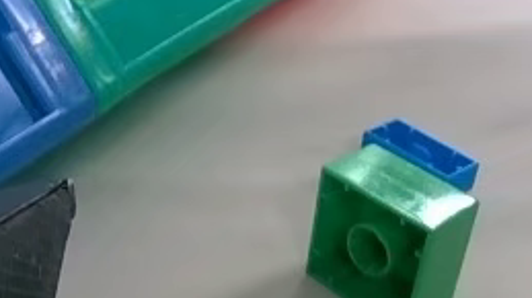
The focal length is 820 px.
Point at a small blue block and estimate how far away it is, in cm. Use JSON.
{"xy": [407, 138], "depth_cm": 21.0}
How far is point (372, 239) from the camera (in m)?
0.174
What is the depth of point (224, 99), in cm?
26.4
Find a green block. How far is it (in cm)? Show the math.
Location: (389, 239)
Opposite edges: (317, 202), (457, 279)
Apparent span = sqrt((457 - 317)**2 + (279 - 202)**2) = 160 px
True span ~ 3.5 cm
Depth = focal length * true span / apparent span = 820 * 3.5 / 160 = 17.9 cm
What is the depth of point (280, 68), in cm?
28.9
